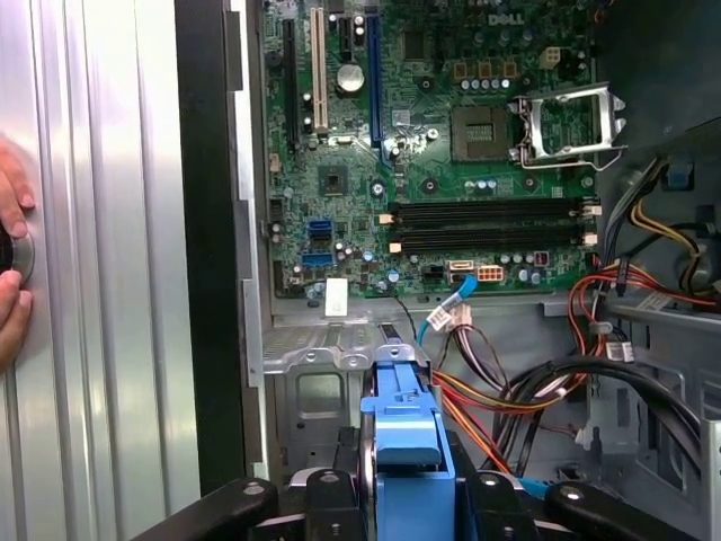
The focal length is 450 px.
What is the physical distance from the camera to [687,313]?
0.810 feet

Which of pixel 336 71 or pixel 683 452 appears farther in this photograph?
pixel 336 71

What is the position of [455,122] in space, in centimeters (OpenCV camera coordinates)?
(7.0, -11.4, 32.9)

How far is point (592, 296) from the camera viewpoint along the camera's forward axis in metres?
0.331

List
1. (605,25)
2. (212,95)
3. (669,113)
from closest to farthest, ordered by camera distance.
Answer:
(212,95), (669,113), (605,25)

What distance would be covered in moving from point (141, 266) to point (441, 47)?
283 millimetres

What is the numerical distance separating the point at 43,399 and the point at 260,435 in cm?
26.8

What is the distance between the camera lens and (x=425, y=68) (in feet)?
1.077

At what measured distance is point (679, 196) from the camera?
1.129ft

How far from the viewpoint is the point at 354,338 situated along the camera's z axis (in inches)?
9.68

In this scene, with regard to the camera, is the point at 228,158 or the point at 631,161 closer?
the point at 228,158

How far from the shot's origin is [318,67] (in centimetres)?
32.0

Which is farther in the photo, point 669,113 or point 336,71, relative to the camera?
point 336,71

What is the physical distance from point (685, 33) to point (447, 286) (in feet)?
0.673

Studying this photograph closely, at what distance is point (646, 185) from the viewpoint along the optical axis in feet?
1.040

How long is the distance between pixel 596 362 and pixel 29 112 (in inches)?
17.72

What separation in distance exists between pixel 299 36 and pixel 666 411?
0.338 metres

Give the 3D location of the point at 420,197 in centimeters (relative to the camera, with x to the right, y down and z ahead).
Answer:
(4.4, -5.8, 33.1)

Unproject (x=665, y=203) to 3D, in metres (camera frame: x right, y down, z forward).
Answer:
(0.238, -0.057, 0.344)

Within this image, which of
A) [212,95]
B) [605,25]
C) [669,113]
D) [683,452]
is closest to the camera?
[212,95]

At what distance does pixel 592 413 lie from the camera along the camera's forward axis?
295 millimetres

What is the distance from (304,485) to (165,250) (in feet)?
0.932

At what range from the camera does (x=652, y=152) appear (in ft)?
0.998
